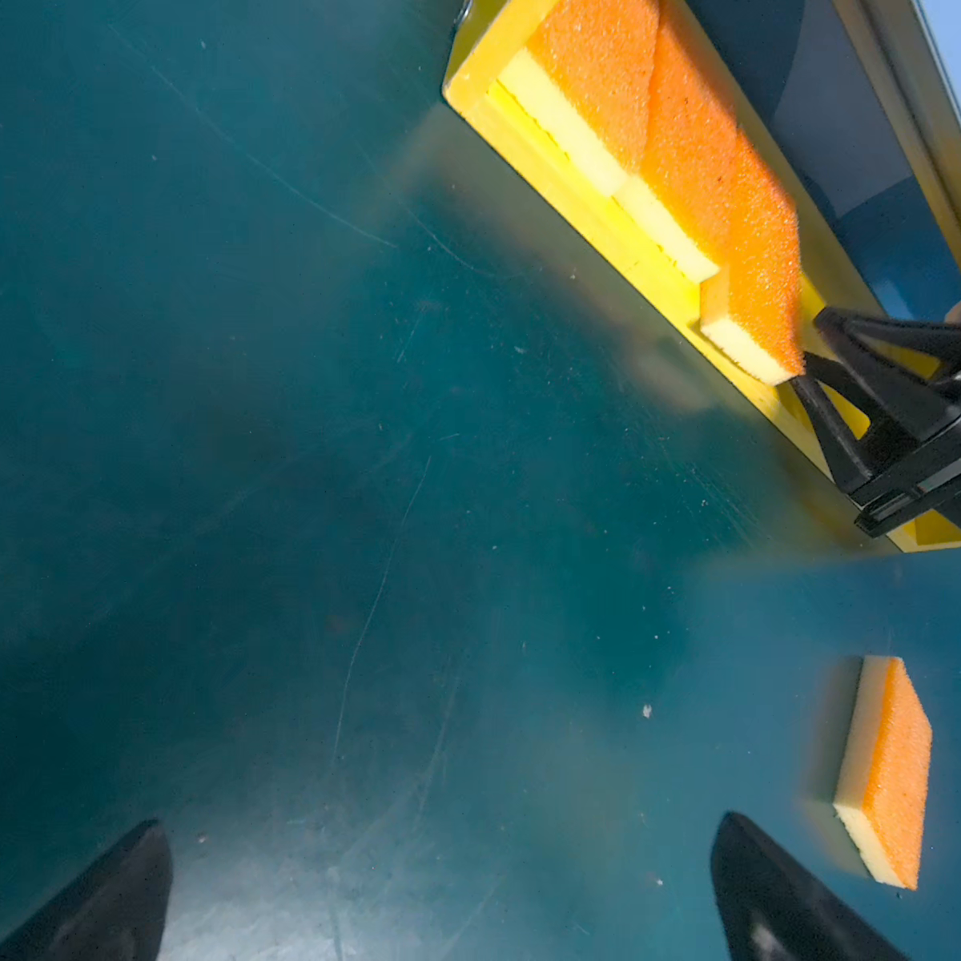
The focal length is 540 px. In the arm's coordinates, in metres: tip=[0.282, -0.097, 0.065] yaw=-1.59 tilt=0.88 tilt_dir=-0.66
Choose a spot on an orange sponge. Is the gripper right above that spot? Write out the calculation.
Orange sponge: pixel (749, 295)
Where the gripper would land: (307, 771)
Offset right in the picture ~ 0.208 m
Offset up in the picture ~ 0.186 m
Picture right, in the arm's axes = (cos(yaw), sin(yaw)) = (cos(-1.59), sin(-1.59)) = (-0.019, -1.000)
Picture up, in the arm's axes = (-sin(yaw), cos(yaw)) = (1.000, -0.019)
Move = offset right * picture right + offset up * picture up = 0.208 * (-0.019, -1.000) + 0.186 * (1.000, -0.019) = (0.182, -0.212) m
Goal = tip + move = (0.282, -0.097) + (0.182, -0.212) = (0.464, -0.309) m
Distance to move = sqrt(0.182**2 + (-0.212)**2) = 0.279 m
Lined up (within 0.02 m)? 0.279 >= 0.02, so no
